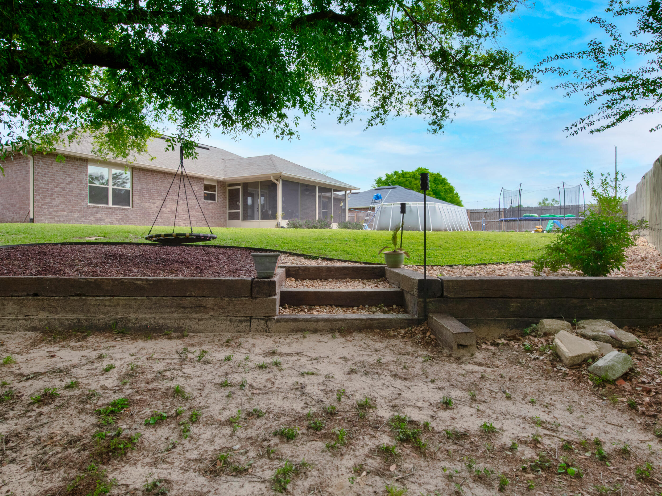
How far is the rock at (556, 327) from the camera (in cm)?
393.0
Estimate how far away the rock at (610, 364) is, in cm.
289.0
